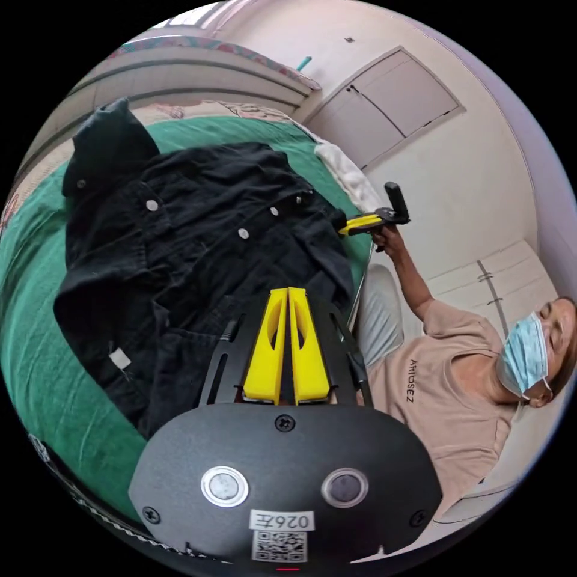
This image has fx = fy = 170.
[request] Distance of the spot at 355,152 from the lens in millimeters?
[reply] About 1871 millimetres
[request] Distance of the spot at 226,261 from the lens in millimeters?
[reply] About 302 millimetres
[request] Distance of the spot at 251,208 from the lens in millimeters?
[reply] About 368 millimetres
[request] Distance of the spot at 291,201 from the lens in millimeters?
[reply] About 448 millimetres
[request] Distance of the spot at 203,277 from the lens in millimeters?
[reply] About 264 millimetres
[request] Distance of the spot at 351,150 from the lens in millimeters?
[reply] About 1877 millimetres
[request] What's the 3D distance the spot at 355,152 to the spot at 291,201 in millimeters?
[reply] About 2510 millimetres
[request] The spot at 351,252 closer than 800 millimetres to the lens?
[reply] Yes
